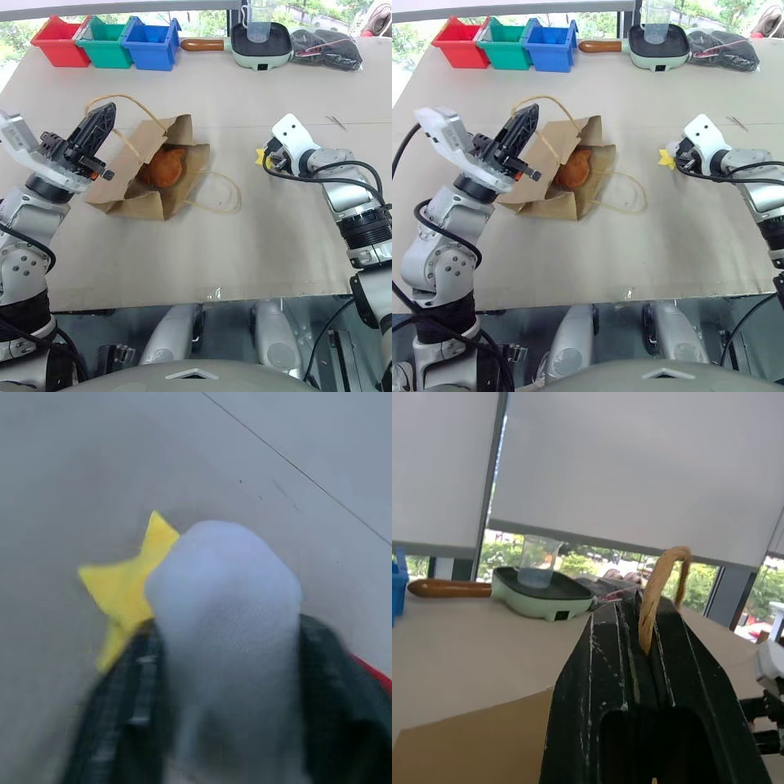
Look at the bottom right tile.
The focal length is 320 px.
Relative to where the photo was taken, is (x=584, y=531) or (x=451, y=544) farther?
(x=584, y=531)

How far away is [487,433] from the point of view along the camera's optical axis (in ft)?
2.37

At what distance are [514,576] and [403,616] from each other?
21.8 cm

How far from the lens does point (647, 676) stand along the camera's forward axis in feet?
0.21

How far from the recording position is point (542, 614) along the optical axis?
0.58m

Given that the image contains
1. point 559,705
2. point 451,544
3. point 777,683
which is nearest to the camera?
point 559,705

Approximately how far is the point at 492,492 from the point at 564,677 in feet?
2.62

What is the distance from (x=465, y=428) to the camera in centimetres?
69.2

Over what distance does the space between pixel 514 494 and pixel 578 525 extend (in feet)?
0.68

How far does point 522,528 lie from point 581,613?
13.65 inches

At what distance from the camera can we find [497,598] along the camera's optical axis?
0.60 metres

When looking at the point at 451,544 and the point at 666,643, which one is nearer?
the point at 666,643

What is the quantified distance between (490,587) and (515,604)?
2.40 inches

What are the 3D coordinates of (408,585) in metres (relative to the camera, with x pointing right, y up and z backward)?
(-0.288, 0.005, -0.532)

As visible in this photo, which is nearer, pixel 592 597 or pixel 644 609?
pixel 644 609

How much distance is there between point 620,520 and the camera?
1.02 metres

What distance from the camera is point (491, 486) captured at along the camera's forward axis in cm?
77.5

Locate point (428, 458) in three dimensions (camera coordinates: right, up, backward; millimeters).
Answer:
(-324, 264, -671)

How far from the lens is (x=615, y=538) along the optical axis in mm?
1038

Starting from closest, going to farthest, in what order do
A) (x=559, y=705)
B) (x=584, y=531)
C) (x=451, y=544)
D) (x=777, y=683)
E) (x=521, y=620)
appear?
(x=559, y=705)
(x=777, y=683)
(x=521, y=620)
(x=451, y=544)
(x=584, y=531)

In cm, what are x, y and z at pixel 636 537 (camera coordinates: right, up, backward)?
(16.4, 16.8, -108.2)

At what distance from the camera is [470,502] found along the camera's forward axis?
2.456 ft

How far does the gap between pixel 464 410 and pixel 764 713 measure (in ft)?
2.46
